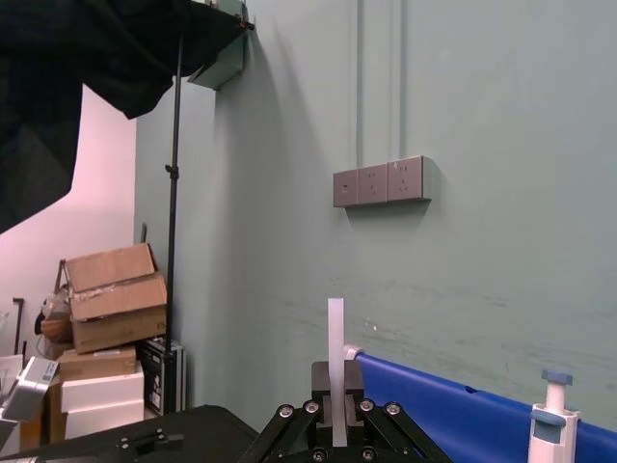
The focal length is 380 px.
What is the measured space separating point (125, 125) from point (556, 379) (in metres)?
2.75

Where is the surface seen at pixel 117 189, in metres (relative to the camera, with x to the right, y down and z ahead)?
(-1.265, -0.312, 2.447)

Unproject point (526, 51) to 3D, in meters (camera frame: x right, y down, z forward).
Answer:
(0.367, -0.318, 0.643)

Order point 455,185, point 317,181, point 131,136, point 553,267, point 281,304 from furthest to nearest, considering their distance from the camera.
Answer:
point 131,136
point 281,304
point 317,181
point 455,185
point 553,267

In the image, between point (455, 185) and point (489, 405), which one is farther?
point (455, 185)

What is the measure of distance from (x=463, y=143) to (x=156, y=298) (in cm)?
151.9

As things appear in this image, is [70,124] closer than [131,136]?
Yes

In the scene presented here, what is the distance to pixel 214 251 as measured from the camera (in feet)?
5.09

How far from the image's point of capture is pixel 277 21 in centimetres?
122.6

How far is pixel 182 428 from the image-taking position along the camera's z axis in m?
0.77

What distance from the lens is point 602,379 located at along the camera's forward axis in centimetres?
55.2

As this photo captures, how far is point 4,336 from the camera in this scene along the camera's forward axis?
2.11 meters

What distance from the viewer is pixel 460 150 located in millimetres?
731

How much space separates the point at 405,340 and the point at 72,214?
2.27m

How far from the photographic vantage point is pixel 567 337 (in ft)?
1.92

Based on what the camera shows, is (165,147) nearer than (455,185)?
No

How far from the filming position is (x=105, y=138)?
2.41 meters

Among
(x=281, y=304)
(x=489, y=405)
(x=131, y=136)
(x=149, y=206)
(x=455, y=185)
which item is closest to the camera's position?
(x=489, y=405)

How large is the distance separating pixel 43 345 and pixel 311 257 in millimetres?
1854

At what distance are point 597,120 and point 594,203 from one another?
0.409 ft

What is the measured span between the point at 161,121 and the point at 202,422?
179.7 cm

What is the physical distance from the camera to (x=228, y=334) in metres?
1.45

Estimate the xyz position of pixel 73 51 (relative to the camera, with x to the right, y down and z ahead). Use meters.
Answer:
(-0.684, -0.534, 1.079)
